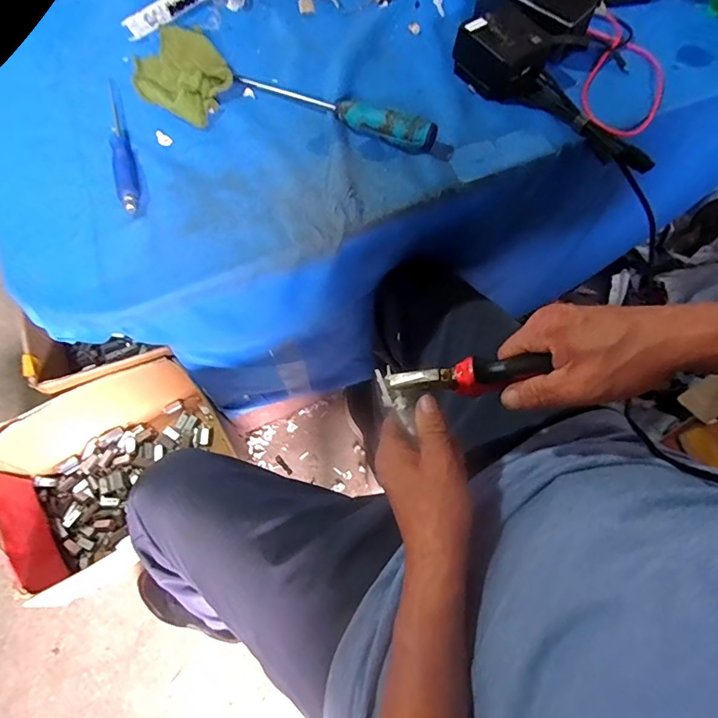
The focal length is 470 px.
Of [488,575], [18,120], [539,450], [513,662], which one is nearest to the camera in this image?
[513,662]

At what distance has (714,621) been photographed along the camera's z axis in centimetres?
21.8

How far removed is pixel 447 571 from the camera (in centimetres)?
29.8

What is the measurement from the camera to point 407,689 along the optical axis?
280mm

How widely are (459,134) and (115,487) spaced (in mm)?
875

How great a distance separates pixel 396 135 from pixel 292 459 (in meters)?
0.700

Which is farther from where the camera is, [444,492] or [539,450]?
[539,450]

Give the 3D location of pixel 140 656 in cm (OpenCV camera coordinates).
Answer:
(-39.1, 53.2, 83.6)

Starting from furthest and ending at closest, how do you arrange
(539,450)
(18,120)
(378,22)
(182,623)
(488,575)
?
1. (182,623)
2. (378,22)
3. (18,120)
4. (539,450)
5. (488,575)

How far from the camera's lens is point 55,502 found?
0.903 meters

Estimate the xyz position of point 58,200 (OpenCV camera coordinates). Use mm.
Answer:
(-287, -151, 446)

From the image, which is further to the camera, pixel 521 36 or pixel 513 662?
pixel 521 36

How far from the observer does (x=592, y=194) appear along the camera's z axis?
21.81 inches

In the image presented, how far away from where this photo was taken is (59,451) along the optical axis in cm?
91.9

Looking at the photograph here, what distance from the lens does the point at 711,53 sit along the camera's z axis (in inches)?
21.95

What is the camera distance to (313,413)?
1027 mm

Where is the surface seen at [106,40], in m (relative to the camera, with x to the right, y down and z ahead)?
(-0.296, -0.374, 0.550)

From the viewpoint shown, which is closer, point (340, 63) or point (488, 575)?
point (488, 575)

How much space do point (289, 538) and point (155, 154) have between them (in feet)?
1.306

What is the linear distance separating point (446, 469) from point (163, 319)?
0.283m

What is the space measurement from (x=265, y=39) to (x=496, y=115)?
29.0 cm

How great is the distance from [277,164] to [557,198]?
0.327 meters

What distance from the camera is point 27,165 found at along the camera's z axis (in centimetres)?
46.9
